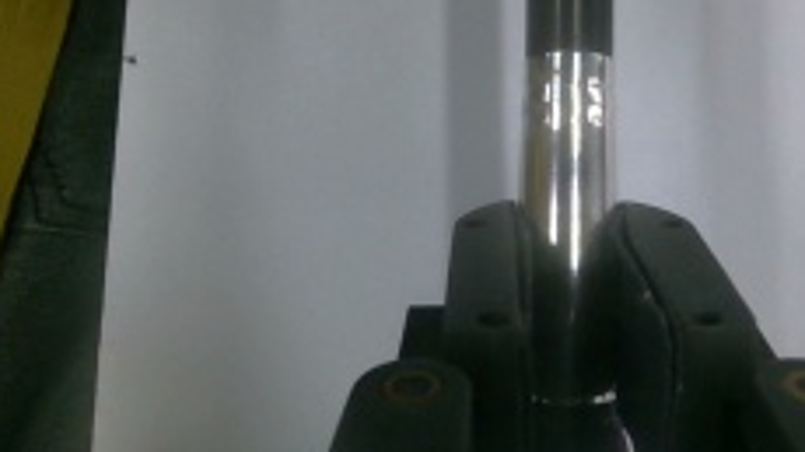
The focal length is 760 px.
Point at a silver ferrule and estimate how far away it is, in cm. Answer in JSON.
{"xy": [568, 96], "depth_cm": 8.6}
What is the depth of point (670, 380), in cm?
7.1
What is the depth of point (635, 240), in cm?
8.8
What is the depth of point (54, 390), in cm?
25.0
